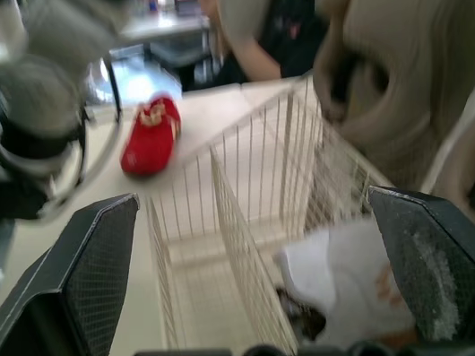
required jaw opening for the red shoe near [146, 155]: 2.7 inches
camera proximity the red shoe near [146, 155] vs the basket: the basket
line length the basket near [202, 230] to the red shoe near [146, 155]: 6.2 inches
